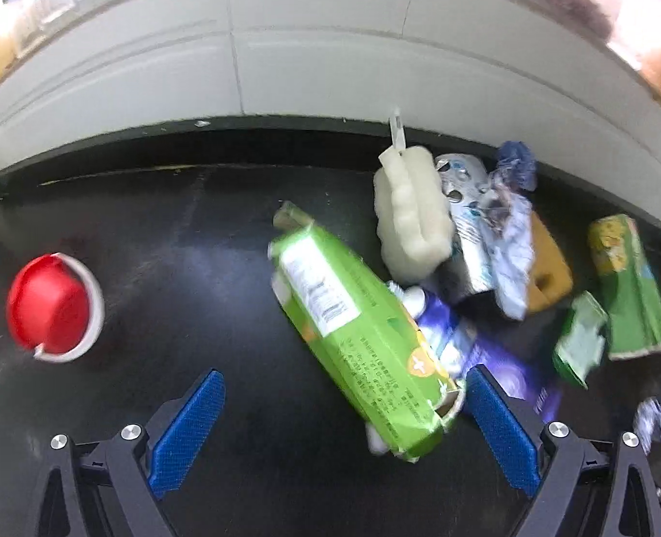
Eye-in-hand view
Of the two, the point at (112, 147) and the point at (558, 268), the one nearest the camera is the point at (558, 268).
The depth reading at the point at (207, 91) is 0.187 meters.
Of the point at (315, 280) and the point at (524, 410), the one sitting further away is the point at (315, 280).
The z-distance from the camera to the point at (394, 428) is 0.094 meters.
